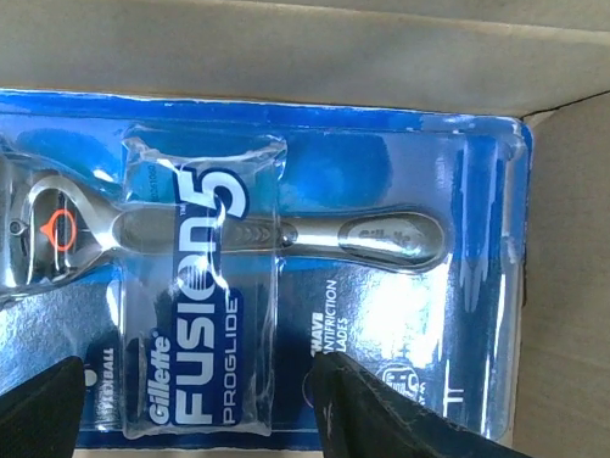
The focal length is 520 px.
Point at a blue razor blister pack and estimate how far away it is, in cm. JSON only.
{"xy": [192, 241], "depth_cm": 14.5}
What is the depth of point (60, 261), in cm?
14.5
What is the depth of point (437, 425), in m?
0.10
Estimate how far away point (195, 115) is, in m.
0.15
